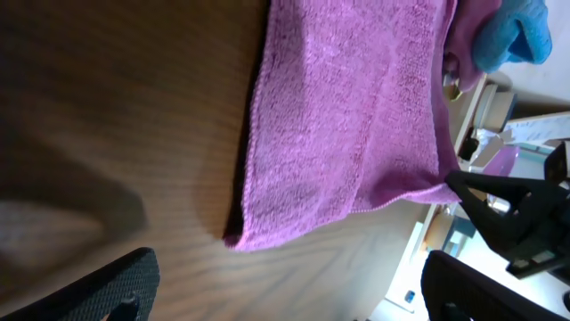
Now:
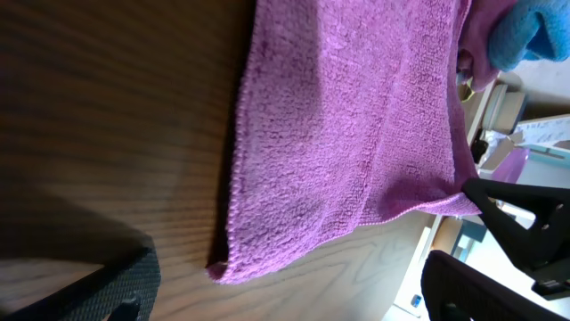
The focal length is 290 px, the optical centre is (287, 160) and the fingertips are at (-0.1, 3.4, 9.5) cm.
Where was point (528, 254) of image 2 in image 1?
[501, 236]
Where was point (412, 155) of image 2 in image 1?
[400, 150]
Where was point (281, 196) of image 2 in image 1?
[284, 180]
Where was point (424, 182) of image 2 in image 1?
[411, 174]
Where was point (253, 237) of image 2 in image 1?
[262, 212]
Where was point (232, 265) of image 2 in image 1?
[245, 233]
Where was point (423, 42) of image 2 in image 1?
[409, 48]
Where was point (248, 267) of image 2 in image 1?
[258, 236]
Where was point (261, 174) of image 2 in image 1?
[268, 161]
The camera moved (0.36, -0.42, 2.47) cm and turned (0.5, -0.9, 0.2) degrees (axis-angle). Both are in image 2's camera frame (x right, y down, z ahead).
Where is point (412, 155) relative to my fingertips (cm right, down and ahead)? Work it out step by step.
Same point in image 1: (400, 150)
Lens distortion: small
With the camera's turn undone = (400, 150) rotated by (-0.5, 0.9, -0.2) degrees = (405, 152)
Disparity in x = 405 - 412 = -7 px, too small to triangulate
Estimated depth: about 25.4 cm
Right of the camera = (x - centre x) * depth / focal length = (412 - 287) * 25.4 / 290 = 10.9 cm
Down from the camera = (y - centre y) * depth / focal length = (155 - 160) * 25.4 / 290 = -0.4 cm
From the fingertips = (right, down, depth) - fingertips = (10.9, -0.4, 25.4) - (-0.1, 3.4, 9.5) = (11.0, -3.8, 15.9) cm
Between the fingers? no
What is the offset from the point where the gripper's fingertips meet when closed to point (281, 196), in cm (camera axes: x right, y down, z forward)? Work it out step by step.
Same point in image 1: (284, 180)
Lens distortion: small
With the camera's turn undone = (284, 180) rotated by (-0.5, 0.9, -0.2) degrees = (289, 183)
Disparity in y = 183 - 196 = -13 px
Pixels from centre = 183 - 160 = 23 px
Depth = (focal length * move down - pixels from centre * move ahead) / disparity = (290 * (-0.42) - 23 * 2.47) / (-13) = (-121.8 - 56.81) / (-13) = -178.61 / (-13) = 13.7 cm
Right of the camera = (x - centre x) * depth / focal length = (281 - 287) * 13.7 / 290 = -0.3 cm
Down from the camera = (y - centre y) * depth / focal length = (196 - 160) * 13.7 / 290 = 1.7 cm
From the fingertips = (right, down, depth) - fingertips = (-0.3, 1.7, 13.7) - (-0.1, 3.4, 9.5) = (-0.2, -1.7, 4.2) cm
Between the fingers? no
